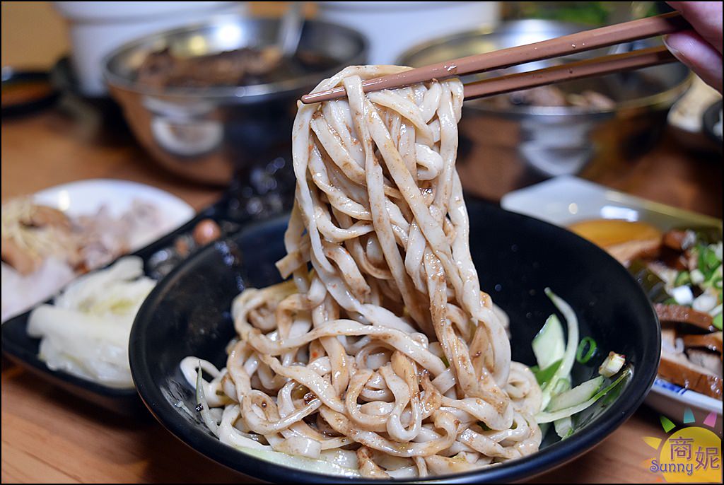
### How distant is the stainless steel bowl at pixel (552,128) from the white ceramic dish at pixel (115,201)? Use centimeters. Answer in a sentence.
The distance of the white ceramic dish at pixel (115,201) from the stainless steel bowl at pixel (552,128) is about 26.5 centimetres.

### At what distance from the camera does the point at (395,155) appear? Use centimeters. Answer in a sentence.
The picture puts the point at (395,155) at a depth of 38.2 centimetres.

### How far does the camera sit from the wooden chopstick at pixel (519,55)? Use centimeters. Answer in a sentence.
The distance from the camera to the wooden chopstick at pixel (519,55) is 37.6 centimetres.

### Quick one: depth of the point at (279,373)? Use centimeters. Answer in a sentence.
Seen from the camera, the point at (279,373) lies at a depth of 39.7 centimetres.

### How far is the stainless steel bowl at pixel (552,128) from where the picture was taken? Use centimeters. Answer in a sentence.
The distance between the camera and the stainless steel bowl at pixel (552,128) comes out to 53.9 centimetres.

### how far away is the wooden chopstick at pixel (519,55) from the point at (495,352)
Use centimeters. Answer in a sentence.
Taking depth into account, the point at (495,352) and the wooden chopstick at pixel (519,55) are 11.6 centimetres apart.

